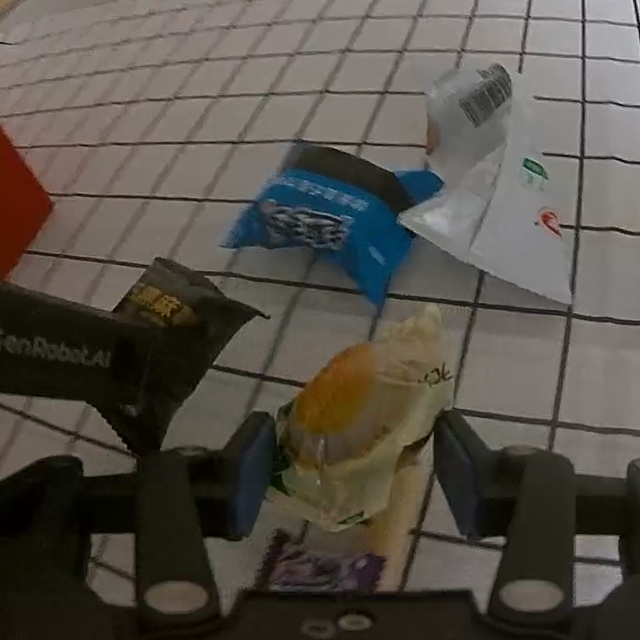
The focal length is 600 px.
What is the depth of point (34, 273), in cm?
30.3
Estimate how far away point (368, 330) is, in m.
0.24
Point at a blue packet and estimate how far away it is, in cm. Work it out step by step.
Position in the image: (330, 202)
Edge pixels: (265, 185), (411, 241)
Span in pixels = sqrt((411 - 265)^2 + (241 - 185)^2) = 156 px
True span: about 6.4 cm
Distance = focal length * true span / span in pixels = 600 * 6.4 / 156 = 24.6 cm
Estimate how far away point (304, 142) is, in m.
0.32
